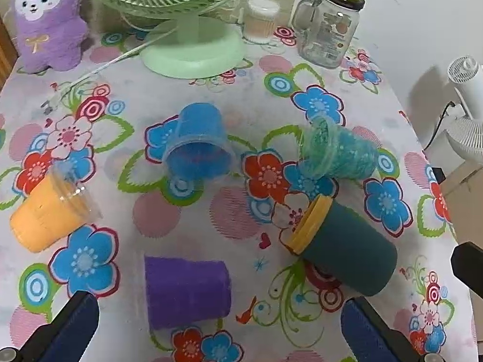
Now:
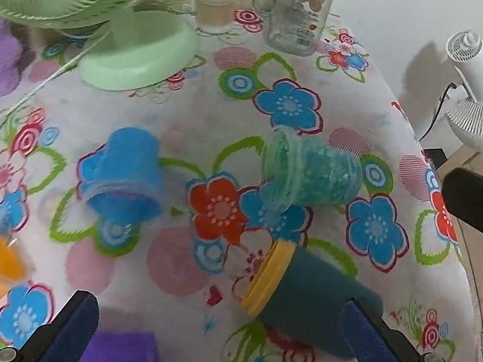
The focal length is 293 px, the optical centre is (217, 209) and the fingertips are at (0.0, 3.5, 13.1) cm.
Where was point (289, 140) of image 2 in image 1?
[327, 122]
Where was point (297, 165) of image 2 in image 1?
[333, 141]
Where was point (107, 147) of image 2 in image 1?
[181, 116]
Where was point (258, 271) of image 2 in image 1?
[299, 224]
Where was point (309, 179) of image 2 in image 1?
[341, 152]
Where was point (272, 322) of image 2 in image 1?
[312, 259]
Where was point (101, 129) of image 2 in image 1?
[165, 106]
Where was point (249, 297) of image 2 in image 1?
[292, 242]
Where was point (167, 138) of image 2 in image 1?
[223, 119]
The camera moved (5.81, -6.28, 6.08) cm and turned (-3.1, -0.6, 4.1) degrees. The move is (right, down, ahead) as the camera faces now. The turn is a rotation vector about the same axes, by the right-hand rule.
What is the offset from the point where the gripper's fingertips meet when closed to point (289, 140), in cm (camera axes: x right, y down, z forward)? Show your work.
Same point in image 1: (327, 122)
Lens distortion: too large to triangulate
Estimated depth ≈ 22.6 cm
Right of the camera ≈ 5.7 cm
Down from the camera ≈ -5.6 cm
Offset = (right, down, depth) - fingertips = (5.7, -5.6, 22.6) - (0.0, 3.5, 13.1) = (5.7, -9.1, 9.5) cm
Would the fingertips close on that exact spot? no
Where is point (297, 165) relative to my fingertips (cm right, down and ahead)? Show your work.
Same point in image 1: (333, 141)
Lens distortion: too large to triangulate
Estimated depth ≈ 22.4 cm
Right of the camera ≈ 6.3 cm
Down from the camera ≈ -3.5 cm
Offset = (right, down, depth) - fingertips = (6.3, -3.5, 22.4) - (0.0, 3.5, 13.1) = (6.3, -7.0, 9.3) cm
Would the fingertips close on that exact spot? no
